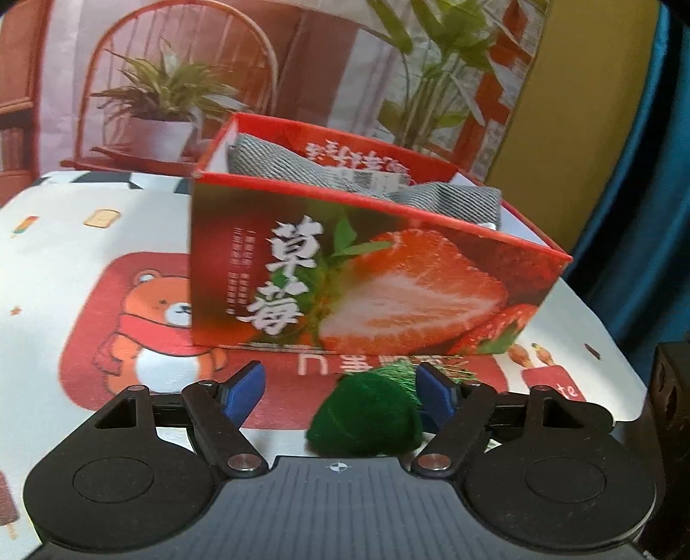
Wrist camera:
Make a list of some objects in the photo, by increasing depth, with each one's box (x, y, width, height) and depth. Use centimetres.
green object: [306, 370, 116, 87], 14.8 cm
red strawberry cardboard box: [190, 114, 381, 241], 18.2 cm
gray cloth: [228, 134, 274, 95], 24.3 cm
green object: [91, 39, 155, 89], 44.7 cm
green object: [366, 0, 155, 151], 46.1 cm

